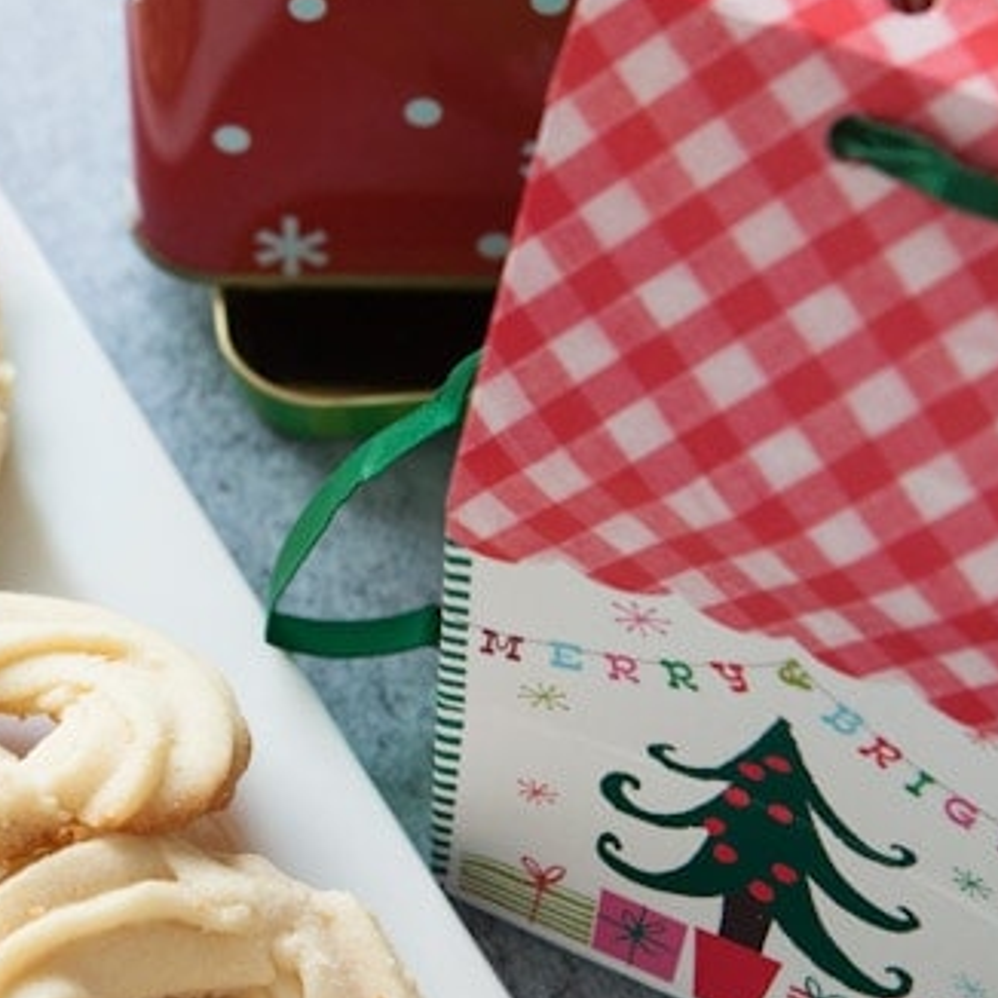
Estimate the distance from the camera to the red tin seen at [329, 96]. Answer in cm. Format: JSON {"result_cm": 63.5}
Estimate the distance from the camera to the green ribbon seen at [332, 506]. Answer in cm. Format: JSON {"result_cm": 60.5}
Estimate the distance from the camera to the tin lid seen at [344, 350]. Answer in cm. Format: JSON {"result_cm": 68.6}
